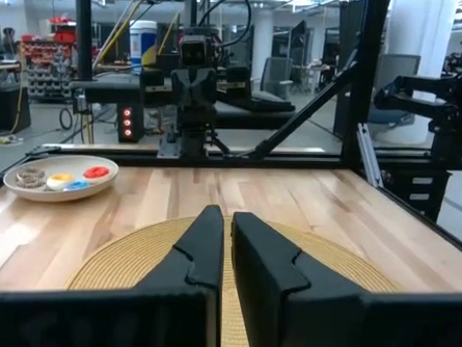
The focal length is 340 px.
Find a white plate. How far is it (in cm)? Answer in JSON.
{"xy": [71, 164], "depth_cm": 54.7}
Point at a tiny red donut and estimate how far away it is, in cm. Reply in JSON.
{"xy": [97, 171], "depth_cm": 52.5}
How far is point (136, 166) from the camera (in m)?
0.612
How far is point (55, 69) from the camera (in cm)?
376.9
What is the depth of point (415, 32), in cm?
283.0
